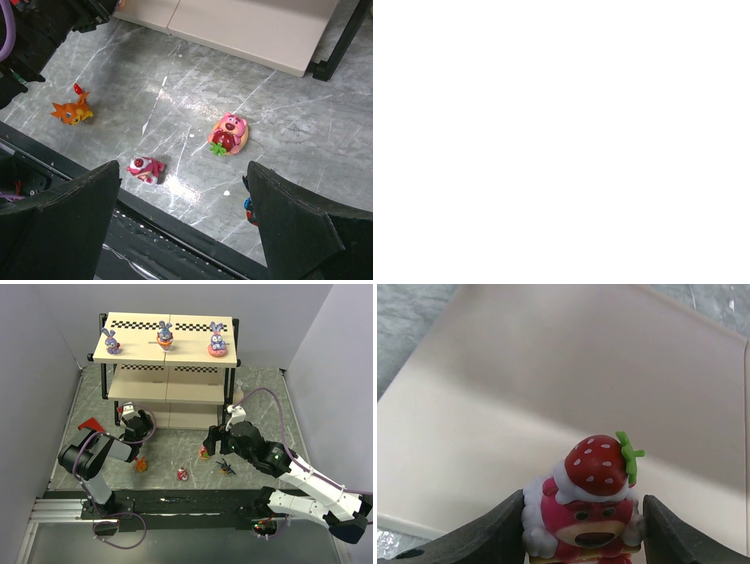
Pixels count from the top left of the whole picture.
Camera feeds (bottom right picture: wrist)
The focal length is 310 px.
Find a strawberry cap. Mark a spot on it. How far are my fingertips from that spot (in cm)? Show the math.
Where the fingertips would meet: at (588, 500), depth ≈ 14.9 cm
Strawberry cap: at (596, 466), depth ≈ 10.5 cm
Forward = object depth - fingertip depth = 10.5 - 14.9 = -4.4 cm
Right of the fingertips ≈ 0.4 cm
Down from the fingertips ≈ -1.7 cm
Straight-line distance = √(forward² + right² + down²) = √((-4.4)² + 0.4² + (-1.7)²) = 4.7 cm
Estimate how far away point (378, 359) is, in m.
0.187
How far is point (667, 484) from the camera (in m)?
0.197
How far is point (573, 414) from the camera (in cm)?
19.1
